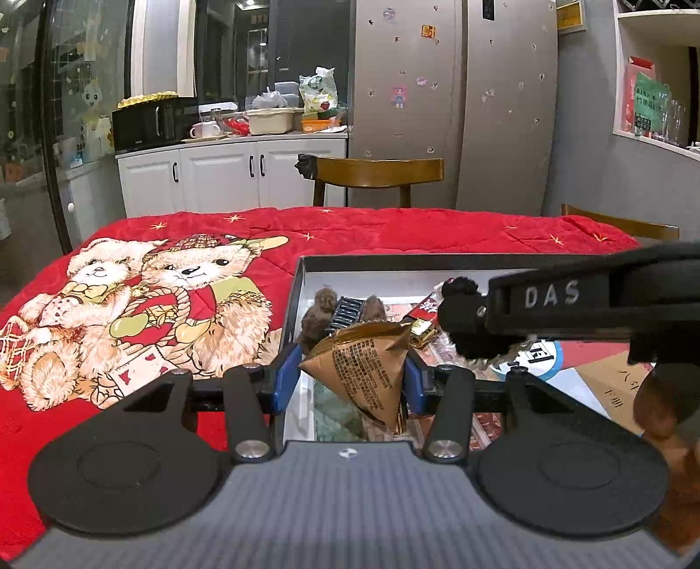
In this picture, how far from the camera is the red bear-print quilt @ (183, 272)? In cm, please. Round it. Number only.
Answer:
32
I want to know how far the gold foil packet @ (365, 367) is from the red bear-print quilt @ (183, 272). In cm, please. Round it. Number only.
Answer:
27
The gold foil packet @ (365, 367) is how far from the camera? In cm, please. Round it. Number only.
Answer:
13
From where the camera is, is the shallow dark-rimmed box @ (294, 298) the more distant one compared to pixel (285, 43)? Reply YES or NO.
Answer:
NO.
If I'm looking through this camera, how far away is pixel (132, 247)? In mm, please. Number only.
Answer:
366
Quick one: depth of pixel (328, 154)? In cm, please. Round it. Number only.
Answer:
157
